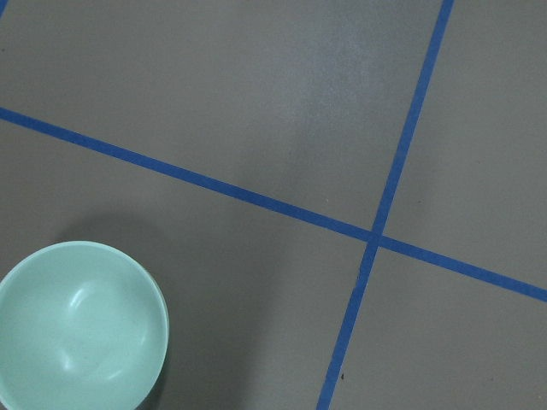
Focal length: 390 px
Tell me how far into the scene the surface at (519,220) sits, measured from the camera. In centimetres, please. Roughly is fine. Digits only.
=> 34
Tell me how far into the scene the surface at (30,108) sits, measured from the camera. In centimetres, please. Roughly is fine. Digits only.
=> 36
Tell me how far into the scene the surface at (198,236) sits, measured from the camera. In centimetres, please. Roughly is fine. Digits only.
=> 34
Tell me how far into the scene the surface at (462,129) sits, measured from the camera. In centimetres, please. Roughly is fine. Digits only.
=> 35
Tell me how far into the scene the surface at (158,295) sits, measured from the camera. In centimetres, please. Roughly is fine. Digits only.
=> 28
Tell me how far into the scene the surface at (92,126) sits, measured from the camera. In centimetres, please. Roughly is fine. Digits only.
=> 35
